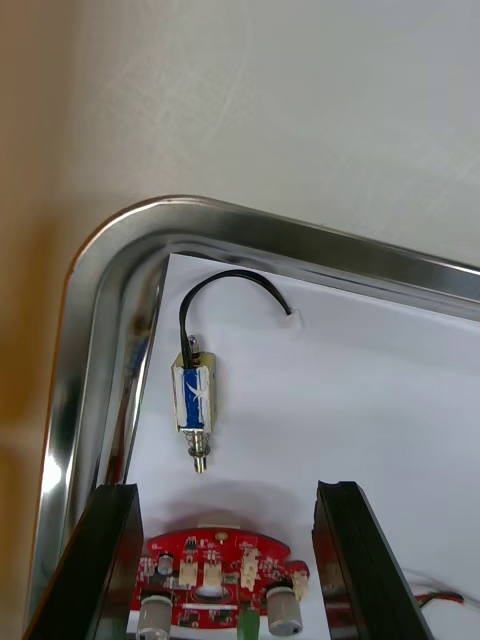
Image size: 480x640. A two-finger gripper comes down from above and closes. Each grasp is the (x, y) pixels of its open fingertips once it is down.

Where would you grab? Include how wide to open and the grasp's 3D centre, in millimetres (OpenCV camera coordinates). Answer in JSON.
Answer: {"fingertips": [[147, 387], [243, 378]], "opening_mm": 40, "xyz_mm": [-14, 30, 164]}

